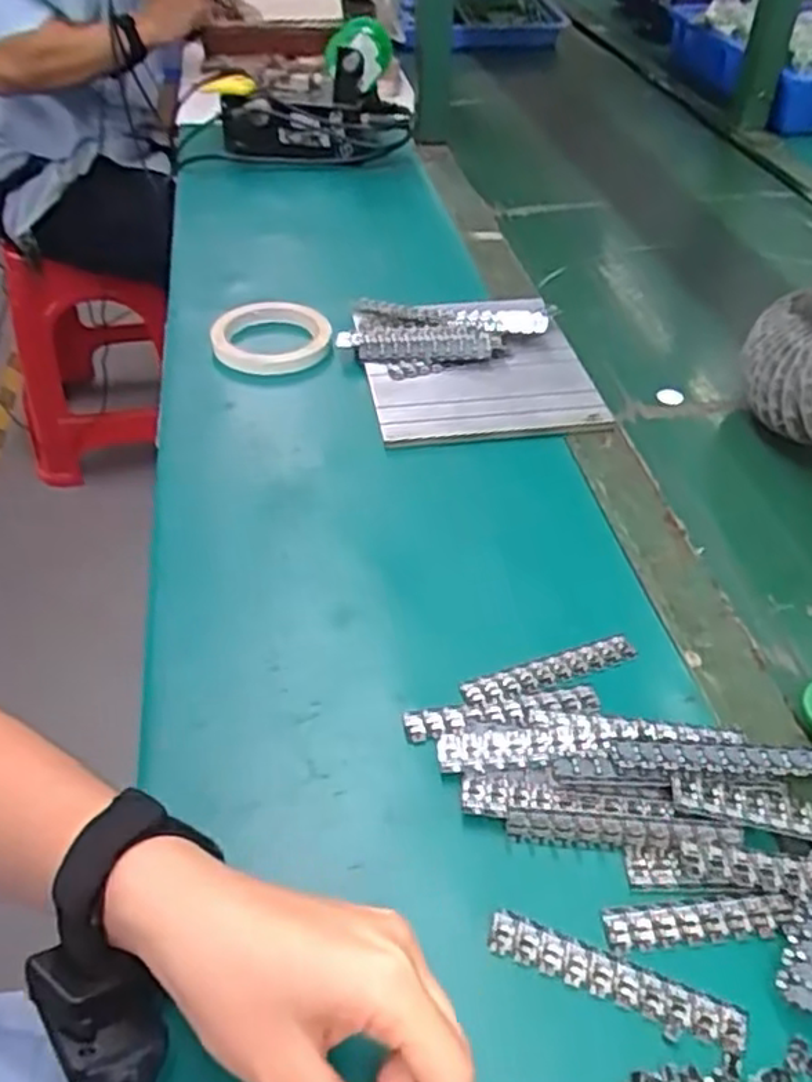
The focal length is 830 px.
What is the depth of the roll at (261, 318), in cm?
72.0
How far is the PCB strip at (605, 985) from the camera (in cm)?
35.1
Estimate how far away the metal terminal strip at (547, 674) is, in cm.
46.9
